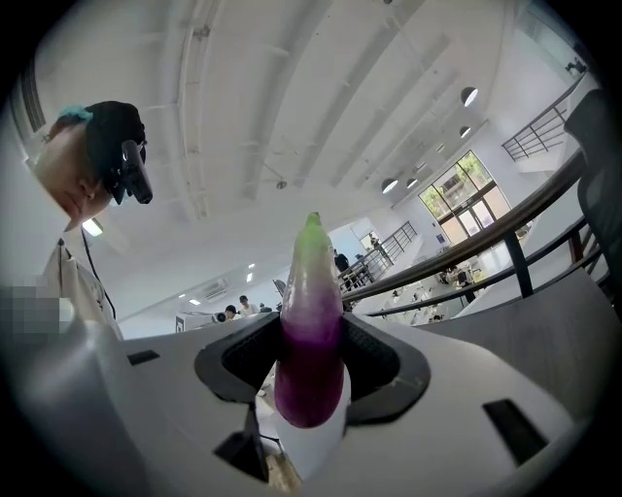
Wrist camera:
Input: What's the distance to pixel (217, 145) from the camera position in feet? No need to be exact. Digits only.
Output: 6
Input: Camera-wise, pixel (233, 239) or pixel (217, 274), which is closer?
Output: pixel (217, 274)
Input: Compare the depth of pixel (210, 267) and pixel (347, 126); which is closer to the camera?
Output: pixel (210, 267)
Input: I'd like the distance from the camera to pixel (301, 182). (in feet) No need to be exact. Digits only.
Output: 12
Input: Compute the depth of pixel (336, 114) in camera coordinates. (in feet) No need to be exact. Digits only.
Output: 8
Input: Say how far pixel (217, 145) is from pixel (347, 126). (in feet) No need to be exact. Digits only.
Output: 9
